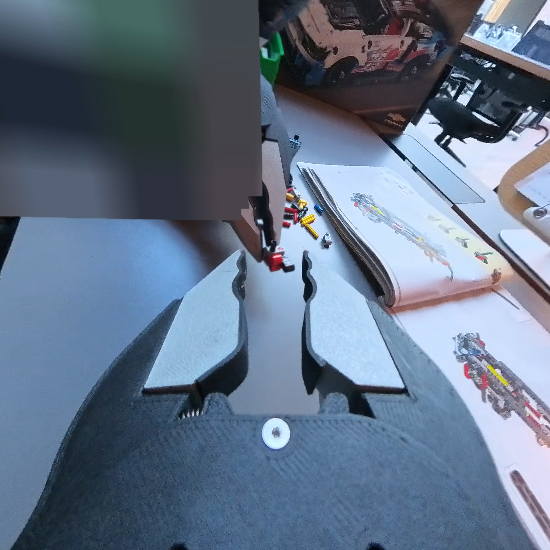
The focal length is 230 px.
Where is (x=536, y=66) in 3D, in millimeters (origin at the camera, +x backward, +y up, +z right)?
(-1139, 1032, 1289)

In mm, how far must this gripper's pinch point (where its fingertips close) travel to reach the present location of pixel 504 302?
312

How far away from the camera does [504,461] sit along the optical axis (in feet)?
0.58

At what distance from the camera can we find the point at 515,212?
313mm

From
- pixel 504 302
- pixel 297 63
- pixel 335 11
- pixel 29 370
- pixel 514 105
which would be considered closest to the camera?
pixel 29 370

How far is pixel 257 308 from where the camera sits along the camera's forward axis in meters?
0.21

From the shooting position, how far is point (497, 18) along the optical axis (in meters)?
3.61

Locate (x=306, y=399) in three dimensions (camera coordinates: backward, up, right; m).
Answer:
(-0.176, -0.095, 0.024)

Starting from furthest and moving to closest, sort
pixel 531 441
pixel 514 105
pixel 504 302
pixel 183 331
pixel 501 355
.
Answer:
pixel 514 105, pixel 504 302, pixel 501 355, pixel 531 441, pixel 183 331

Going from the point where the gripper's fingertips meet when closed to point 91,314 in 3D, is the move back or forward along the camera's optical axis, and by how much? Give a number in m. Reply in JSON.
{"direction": "forward", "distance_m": 0.026}

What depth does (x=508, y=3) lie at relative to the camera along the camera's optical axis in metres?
3.63

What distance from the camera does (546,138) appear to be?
11.362ft

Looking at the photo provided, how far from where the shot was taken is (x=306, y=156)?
39.9cm

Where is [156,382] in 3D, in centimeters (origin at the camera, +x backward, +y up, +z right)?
(-6.4, -3.0, -3.3)

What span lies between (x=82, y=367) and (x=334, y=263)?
0.786 feet

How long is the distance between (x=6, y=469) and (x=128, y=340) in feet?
0.27

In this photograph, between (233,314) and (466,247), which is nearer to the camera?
(233,314)

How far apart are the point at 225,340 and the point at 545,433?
0.30 meters

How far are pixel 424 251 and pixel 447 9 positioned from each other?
49.4 cm

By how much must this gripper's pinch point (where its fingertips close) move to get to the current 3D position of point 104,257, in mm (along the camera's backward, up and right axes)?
(-56, 2, -154)

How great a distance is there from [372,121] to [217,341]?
69.2cm

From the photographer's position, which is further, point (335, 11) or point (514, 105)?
point (514, 105)

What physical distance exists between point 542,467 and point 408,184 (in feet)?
1.26

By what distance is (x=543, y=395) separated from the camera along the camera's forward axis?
0.716 feet

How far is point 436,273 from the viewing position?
25.2cm

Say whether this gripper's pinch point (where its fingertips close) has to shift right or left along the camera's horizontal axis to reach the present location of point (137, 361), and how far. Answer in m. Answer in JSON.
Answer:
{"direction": "left", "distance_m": 0.041}

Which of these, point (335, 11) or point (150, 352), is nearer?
point (150, 352)
